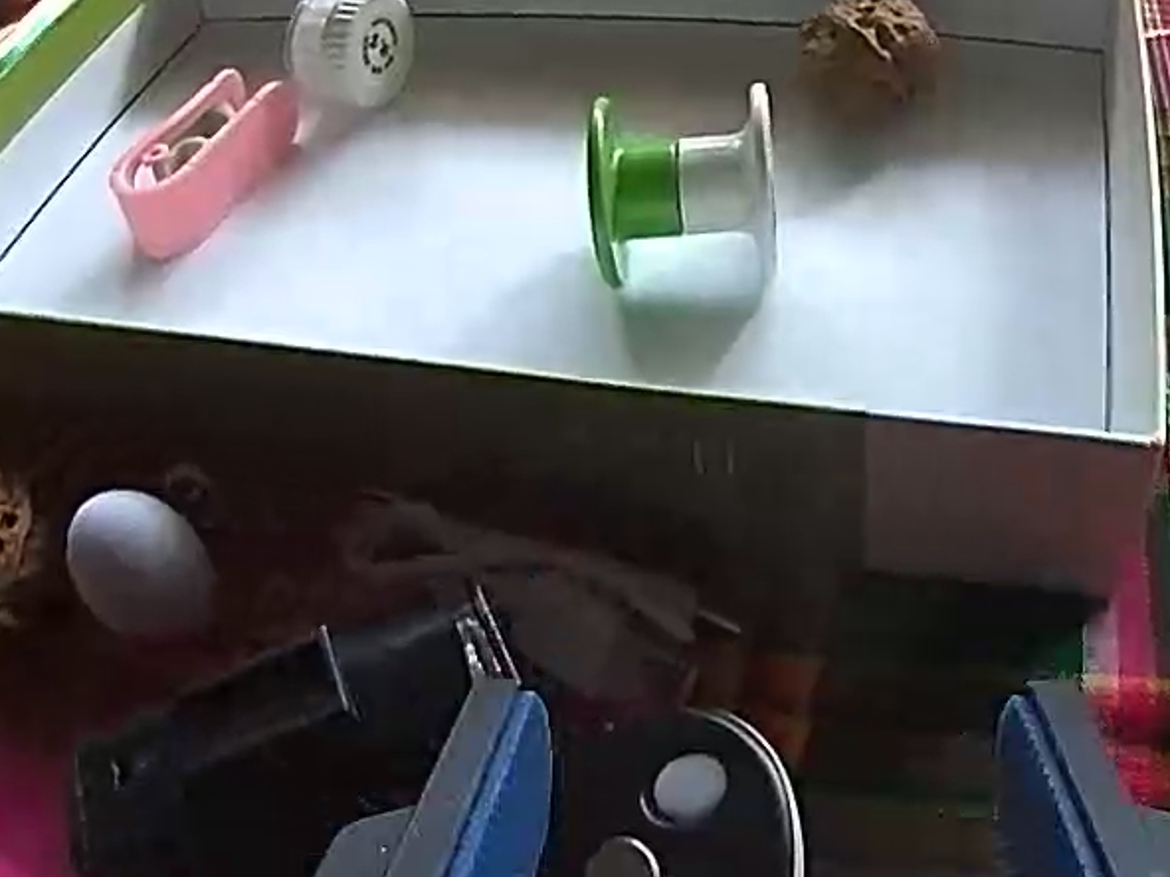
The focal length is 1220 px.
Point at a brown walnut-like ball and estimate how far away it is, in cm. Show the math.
Location: (874, 48)
Edges: (812, 86), (929, 21)
Size in the image = √((929 − 812)² + (86 − 21)²) = 134 px
Real size ≈ 2.7 cm
Depth = focal length × real size / size in the image = 1220 × 2.7 / 134 = 24.6 cm
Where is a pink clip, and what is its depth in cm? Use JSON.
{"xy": [236, 129], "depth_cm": 23.3}
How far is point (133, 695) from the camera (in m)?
0.166
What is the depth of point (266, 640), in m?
0.172
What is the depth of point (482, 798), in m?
0.099
